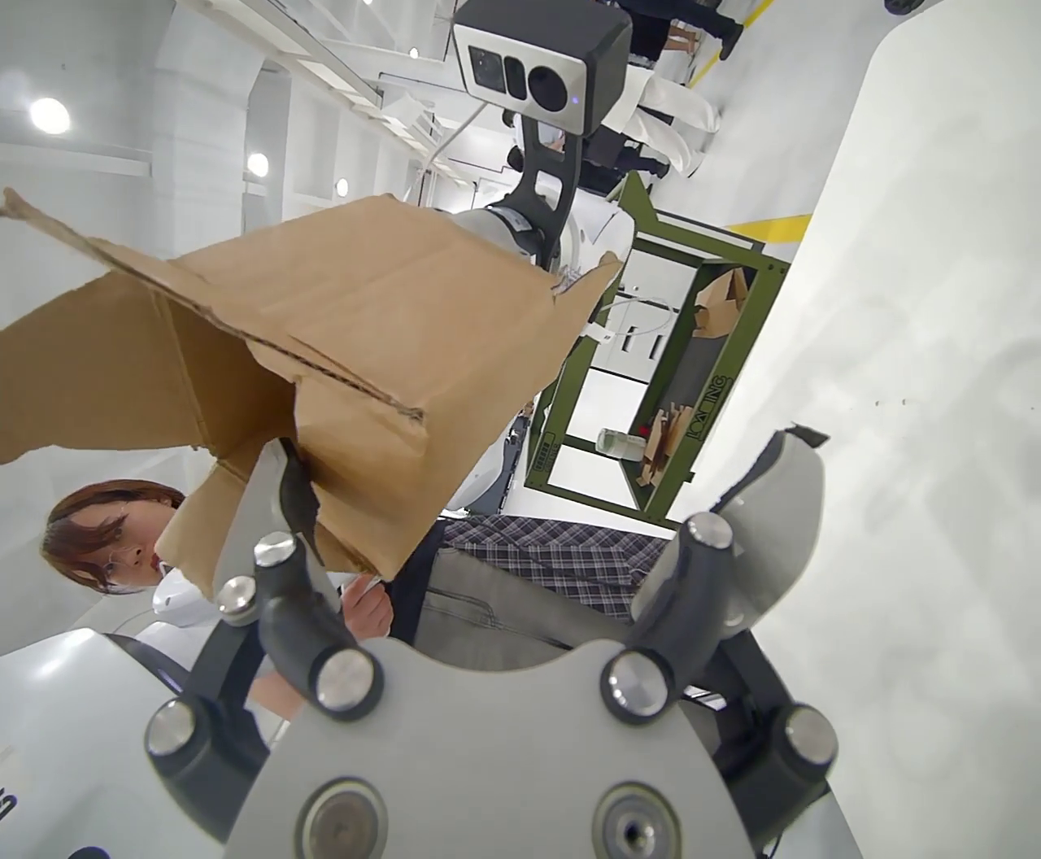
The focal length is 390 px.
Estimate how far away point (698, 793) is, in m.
0.05
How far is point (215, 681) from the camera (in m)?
0.06
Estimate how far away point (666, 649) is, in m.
0.06
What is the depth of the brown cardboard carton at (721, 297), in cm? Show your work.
Real span: about 14.1 cm
Edges: (718, 337), (723, 274)
Span in pixels = sqrt((723 - 718)^2 + (337 - 274)^2) = 63 px
Distance = focal length * real span / span in pixels = 390 * 14.1 / 63 = 87.3 cm
